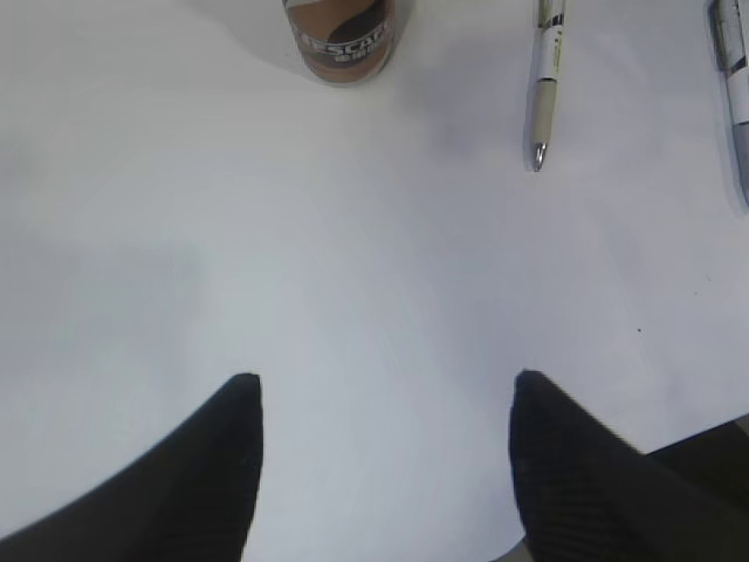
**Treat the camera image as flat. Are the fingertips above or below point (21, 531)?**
above

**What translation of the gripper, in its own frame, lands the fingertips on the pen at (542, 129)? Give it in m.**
right by 0.096 / up by 0.023 / forward by 0.252

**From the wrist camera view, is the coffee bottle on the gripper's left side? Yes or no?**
yes

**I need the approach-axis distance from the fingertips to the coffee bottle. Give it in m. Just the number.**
0.205

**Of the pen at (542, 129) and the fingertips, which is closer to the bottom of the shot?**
the fingertips

